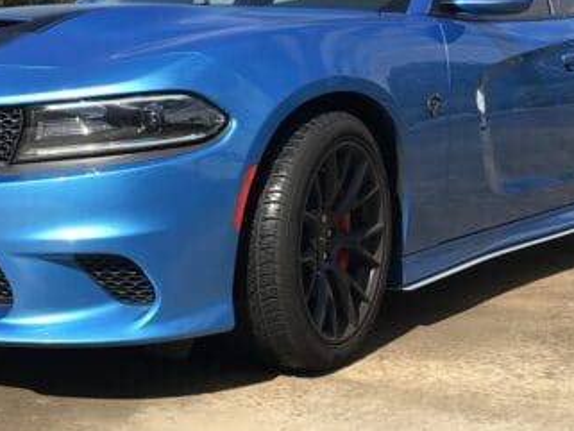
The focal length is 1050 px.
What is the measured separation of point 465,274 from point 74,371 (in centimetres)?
211

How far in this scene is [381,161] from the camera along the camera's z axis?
3424 millimetres

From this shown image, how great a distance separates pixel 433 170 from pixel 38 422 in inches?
62.3

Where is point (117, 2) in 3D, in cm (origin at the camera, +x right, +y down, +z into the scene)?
(-67, -84, 410)

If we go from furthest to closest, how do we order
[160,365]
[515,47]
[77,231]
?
[515,47] > [160,365] > [77,231]

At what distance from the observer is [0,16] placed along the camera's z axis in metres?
3.35

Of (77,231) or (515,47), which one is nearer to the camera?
(77,231)

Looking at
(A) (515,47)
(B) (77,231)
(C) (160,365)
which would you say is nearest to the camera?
(B) (77,231)

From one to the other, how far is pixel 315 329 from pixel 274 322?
177 mm

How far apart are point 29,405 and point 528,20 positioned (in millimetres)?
2577

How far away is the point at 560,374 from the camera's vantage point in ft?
11.1

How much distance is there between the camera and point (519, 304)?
14.0ft

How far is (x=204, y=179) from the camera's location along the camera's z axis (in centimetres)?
280

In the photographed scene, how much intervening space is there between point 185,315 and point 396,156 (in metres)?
1.03

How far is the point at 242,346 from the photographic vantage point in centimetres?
320

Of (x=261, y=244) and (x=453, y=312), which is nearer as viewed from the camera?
(x=261, y=244)

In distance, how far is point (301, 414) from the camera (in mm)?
2968

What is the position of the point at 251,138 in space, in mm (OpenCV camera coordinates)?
(-100, -214, 2902)

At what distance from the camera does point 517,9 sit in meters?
3.95

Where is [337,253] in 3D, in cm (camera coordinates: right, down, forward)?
(16, 12, 331)

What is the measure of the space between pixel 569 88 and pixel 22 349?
248cm

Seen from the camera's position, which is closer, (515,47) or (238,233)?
(238,233)

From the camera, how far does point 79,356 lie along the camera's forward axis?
346 cm
